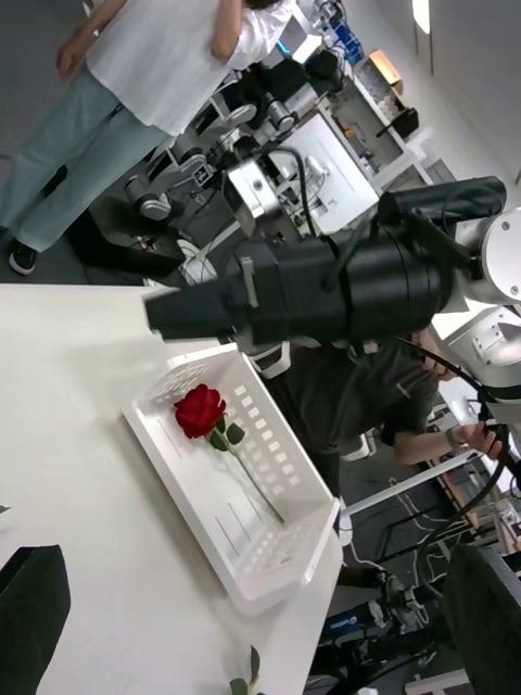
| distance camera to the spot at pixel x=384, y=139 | 15.3 feet |
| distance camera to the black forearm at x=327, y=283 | 0.9 feet |
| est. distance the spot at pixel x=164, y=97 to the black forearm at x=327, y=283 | 4.4 feet |
